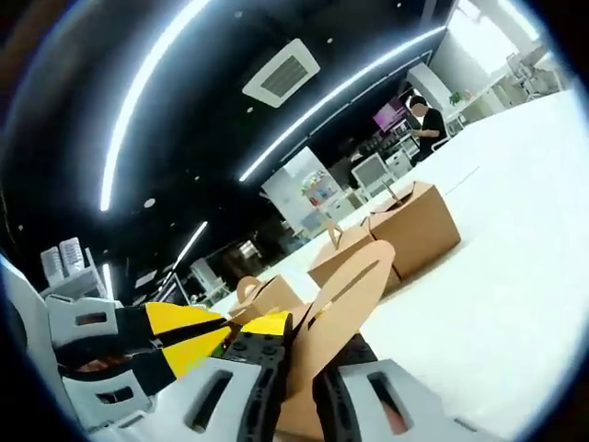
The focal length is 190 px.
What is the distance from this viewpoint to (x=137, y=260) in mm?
3421

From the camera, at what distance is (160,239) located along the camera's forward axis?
12.017 feet

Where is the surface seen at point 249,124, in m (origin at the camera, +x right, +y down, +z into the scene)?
(-0.760, -1.491, 2.666)

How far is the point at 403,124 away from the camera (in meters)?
2.495

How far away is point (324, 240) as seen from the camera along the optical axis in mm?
841

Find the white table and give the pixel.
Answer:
(497, 305)

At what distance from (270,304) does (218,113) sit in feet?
8.066

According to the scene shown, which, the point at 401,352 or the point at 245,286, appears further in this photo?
the point at 245,286

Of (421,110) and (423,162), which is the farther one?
(421,110)

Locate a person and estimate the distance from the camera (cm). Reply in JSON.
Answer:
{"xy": [425, 124], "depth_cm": 174.8}

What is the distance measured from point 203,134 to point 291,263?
7.355 feet

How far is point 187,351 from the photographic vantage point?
7.3 cm

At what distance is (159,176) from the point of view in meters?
2.197

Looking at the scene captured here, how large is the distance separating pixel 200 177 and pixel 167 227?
1.555 meters

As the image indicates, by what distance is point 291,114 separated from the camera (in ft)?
10.258

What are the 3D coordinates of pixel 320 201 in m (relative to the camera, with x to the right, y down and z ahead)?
(0.458, -0.434, 4.123)

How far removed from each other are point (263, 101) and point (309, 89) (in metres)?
0.972

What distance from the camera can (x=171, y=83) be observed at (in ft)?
3.803

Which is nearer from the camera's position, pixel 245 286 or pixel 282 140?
pixel 245 286
